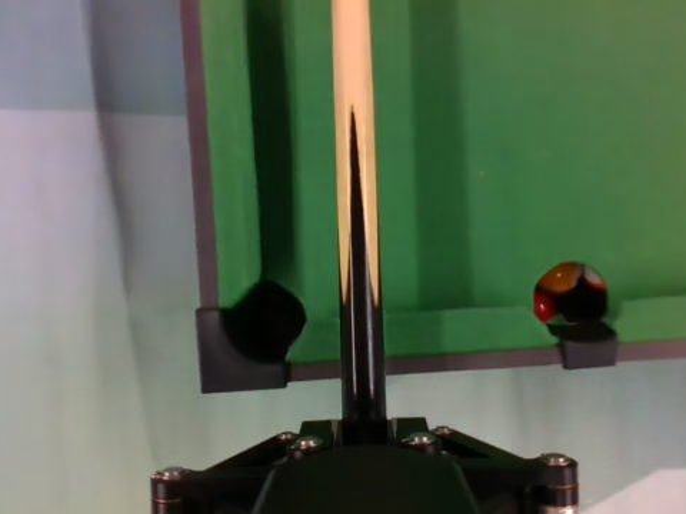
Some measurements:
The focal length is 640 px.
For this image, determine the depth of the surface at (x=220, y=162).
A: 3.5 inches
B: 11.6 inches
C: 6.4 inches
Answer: B
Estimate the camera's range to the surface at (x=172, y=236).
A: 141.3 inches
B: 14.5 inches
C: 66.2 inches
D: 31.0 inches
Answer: B
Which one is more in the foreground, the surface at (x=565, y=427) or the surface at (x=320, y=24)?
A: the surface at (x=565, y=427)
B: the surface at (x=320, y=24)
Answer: B
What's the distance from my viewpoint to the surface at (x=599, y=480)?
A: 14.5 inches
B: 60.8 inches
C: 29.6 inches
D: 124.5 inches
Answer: A
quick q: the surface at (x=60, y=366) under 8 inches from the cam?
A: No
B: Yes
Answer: A
